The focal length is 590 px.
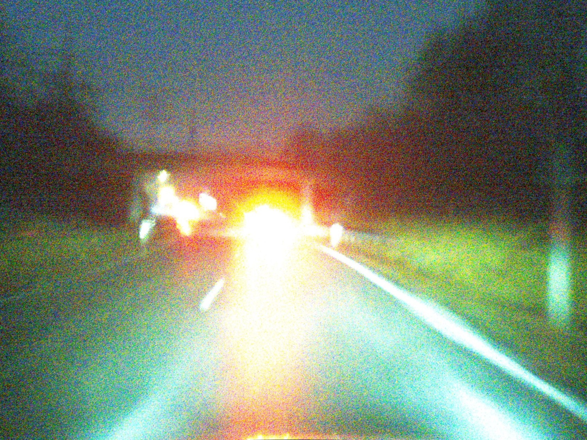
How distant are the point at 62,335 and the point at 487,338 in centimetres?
540

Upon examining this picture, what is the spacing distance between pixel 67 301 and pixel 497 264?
11019 millimetres

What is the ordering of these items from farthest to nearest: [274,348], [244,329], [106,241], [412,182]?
[412,182] → [106,241] → [244,329] → [274,348]

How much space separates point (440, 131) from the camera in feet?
94.0

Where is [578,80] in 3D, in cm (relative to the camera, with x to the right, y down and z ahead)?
(957, -446, 1979)

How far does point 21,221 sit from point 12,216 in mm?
358

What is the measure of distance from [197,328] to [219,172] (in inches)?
1705

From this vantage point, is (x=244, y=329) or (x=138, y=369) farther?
(x=244, y=329)

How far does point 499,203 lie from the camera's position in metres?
22.1

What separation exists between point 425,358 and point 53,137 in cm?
5107

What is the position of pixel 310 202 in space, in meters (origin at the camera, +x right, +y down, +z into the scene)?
(1.78, -1.69, 59.86)

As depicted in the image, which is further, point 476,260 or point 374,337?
point 476,260

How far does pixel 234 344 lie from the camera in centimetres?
706

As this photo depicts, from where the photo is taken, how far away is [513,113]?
2077cm

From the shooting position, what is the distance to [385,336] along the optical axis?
7.62 metres

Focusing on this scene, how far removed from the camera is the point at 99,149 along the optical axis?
43.6 meters

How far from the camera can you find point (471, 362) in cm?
650

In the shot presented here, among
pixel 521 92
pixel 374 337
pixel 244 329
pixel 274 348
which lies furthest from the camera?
pixel 521 92

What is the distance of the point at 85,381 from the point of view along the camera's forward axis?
5.62m

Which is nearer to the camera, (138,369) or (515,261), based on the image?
(138,369)

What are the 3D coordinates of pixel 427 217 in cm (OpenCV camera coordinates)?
(683, -14, 3014)

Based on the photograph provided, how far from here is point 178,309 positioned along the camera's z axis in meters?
9.77

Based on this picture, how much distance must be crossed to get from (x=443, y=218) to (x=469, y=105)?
505 centimetres
